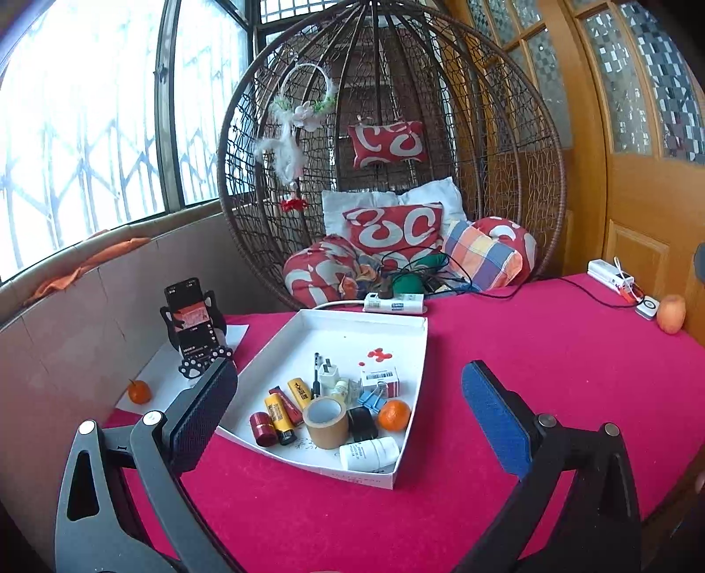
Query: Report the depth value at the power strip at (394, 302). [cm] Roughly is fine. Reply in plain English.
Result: Maybe 55 centimeters.
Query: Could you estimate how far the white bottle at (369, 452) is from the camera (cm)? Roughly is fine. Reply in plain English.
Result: The depth is 24 centimeters.
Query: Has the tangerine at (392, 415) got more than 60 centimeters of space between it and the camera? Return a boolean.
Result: false
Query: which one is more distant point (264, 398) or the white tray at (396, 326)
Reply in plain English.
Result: The farther one is the white tray at (396, 326).
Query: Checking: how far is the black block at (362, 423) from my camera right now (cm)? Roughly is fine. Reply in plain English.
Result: The black block at (362, 423) sits about 30 centimeters away.
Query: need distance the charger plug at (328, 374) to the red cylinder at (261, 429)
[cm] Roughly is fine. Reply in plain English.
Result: About 13 centimeters.
